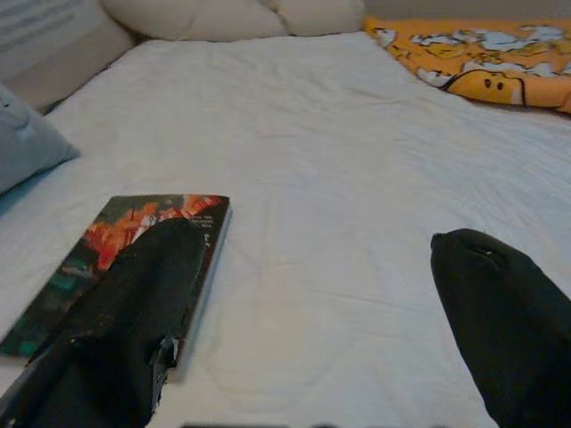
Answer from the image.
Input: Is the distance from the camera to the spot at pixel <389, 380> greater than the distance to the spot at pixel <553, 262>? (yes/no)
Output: No.
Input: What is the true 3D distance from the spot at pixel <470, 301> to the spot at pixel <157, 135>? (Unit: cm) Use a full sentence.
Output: The direct distance between the spot at pixel <470, 301> and the spot at pixel <157, 135> works out to 55.7 centimetres.
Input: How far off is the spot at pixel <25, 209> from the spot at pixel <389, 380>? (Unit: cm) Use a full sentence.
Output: Measured in 3D, the distance from the spot at pixel <389, 380> to the spot at pixel <25, 209> is 41.5 centimetres.
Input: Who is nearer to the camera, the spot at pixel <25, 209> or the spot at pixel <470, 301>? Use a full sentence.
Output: The spot at pixel <25, 209> and the spot at pixel <470, 301> differ in depth, and the closer of them is the spot at pixel <470, 301>.
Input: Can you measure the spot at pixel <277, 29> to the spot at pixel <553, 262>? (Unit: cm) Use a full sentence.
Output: The actual distance between the spot at pixel <277, 29> and the spot at pixel <553, 262> is close to 97.0 centimetres.
